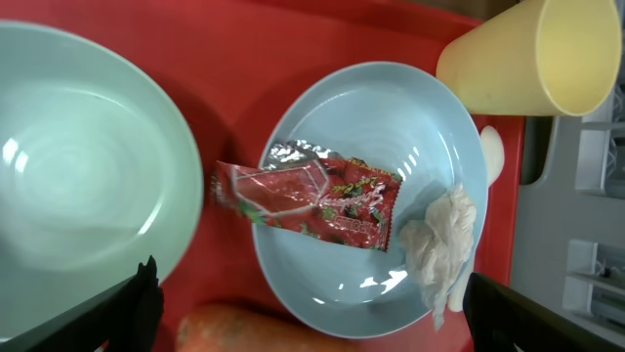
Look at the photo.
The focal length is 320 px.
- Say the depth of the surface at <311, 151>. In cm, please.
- I'd estimate 19.3 cm.
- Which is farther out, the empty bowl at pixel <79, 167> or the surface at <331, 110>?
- The farther one is the surface at <331, 110>.
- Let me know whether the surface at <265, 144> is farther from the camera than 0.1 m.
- Yes.
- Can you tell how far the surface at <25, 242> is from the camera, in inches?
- Maybe 6.1 in.
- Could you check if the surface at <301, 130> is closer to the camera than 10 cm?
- No.
